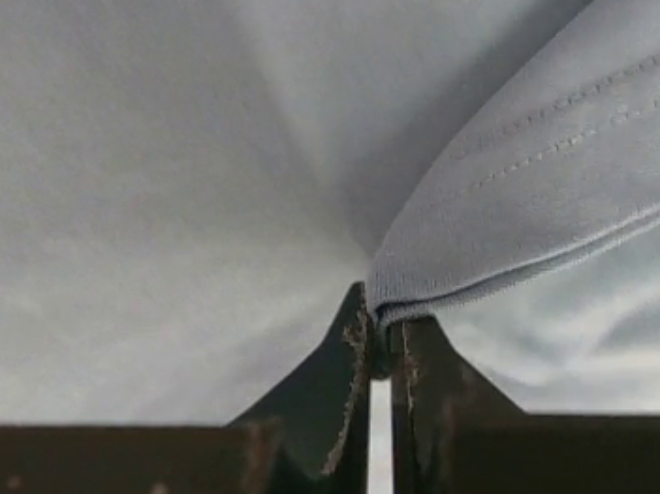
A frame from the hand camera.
[request] Pixel <17, 162>: less than 200 mm from camera? Return JSON.
[reply] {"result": true}
[request] Find the depth of pixel <305, 10>. Give it in mm. Return JSON.
[reply] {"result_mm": 128}
[request] Estimate the distance that separates pixel <604, 256> and pixel <183, 247>. Give it in mm. Return JSON.
[reply] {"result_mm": 91}
[request] Work out how far pixel <17, 162> is from pixel <305, 10>. Give it in mm. Return JSON.
[reply] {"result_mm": 63}
[request] Give me the range from the camera to pixel <589, 164>. Give it in mm. Return JSON.
[reply] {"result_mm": 140}
